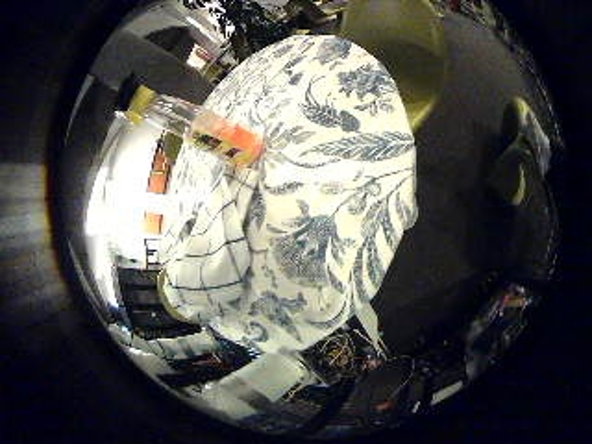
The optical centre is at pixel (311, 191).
Looking through the camera, pixel (350, 224) is about five inches away.
Looking at pixel (254, 263) and pixel (198, 163), the one further back is pixel (198, 163).
Of pixel (374, 139) and pixel (298, 191), the one in front from the camera's view is pixel (374, 139).
Pixel (354, 265) is at a depth of five inches.
The distance from the camera to pixel (209, 259) is six inches.
